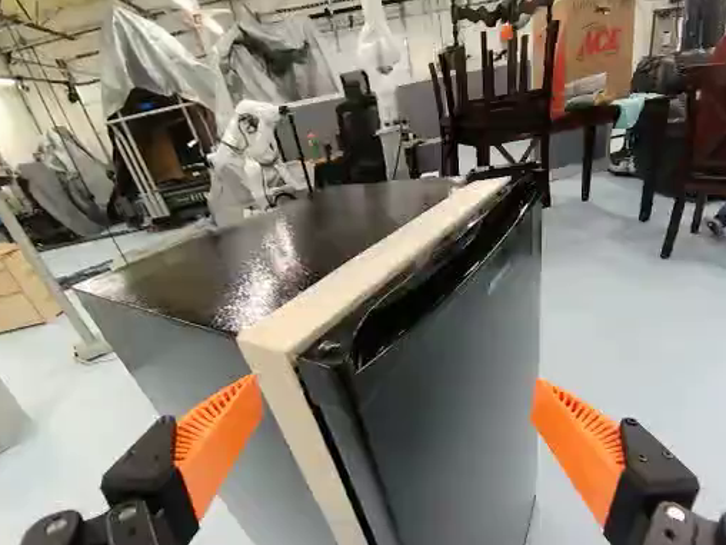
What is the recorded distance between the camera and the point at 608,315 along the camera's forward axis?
55.32 inches

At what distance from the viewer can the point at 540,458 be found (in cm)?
89.0

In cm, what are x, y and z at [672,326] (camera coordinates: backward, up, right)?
(-124.0, -21.8, 126.9)

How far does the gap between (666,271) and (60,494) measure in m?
2.817

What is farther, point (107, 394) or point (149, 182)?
point (149, 182)

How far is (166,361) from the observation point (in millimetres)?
344

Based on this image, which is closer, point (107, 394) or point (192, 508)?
point (192, 508)

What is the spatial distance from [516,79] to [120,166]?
5.405 m

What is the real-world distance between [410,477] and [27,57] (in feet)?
30.588

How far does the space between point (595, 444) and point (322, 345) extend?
0.143m

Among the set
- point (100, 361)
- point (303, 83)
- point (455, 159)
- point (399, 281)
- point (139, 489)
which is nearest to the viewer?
point (139, 489)

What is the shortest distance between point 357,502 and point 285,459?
0.077 meters

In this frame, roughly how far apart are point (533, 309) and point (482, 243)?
277mm

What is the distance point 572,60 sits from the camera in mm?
2164

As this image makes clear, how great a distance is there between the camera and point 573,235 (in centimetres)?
231.2

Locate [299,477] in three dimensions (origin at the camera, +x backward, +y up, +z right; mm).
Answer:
(-283, -177, -55)

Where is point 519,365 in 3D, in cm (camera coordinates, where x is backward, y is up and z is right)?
(-48.6, -14.3, 23.9)

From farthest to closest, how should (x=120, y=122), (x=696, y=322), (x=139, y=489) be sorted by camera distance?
(x=120, y=122), (x=696, y=322), (x=139, y=489)

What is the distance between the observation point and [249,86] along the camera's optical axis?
11.924 feet

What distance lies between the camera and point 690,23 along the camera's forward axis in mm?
2862

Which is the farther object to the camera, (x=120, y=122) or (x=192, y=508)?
(x=120, y=122)

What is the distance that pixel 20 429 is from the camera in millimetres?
1639

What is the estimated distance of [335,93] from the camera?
12.142ft
